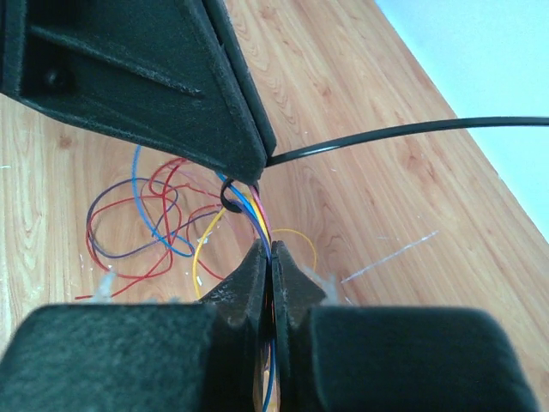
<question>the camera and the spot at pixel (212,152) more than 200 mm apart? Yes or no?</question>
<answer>no</answer>
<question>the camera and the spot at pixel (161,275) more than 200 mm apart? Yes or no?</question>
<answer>yes</answer>
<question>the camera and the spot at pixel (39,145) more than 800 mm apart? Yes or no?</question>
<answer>no</answer>
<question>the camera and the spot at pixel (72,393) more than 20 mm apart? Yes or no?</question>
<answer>yes</answer>
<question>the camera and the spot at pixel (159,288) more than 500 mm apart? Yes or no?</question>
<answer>no</answer>
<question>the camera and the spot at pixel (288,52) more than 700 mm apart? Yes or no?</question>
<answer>no</answer>
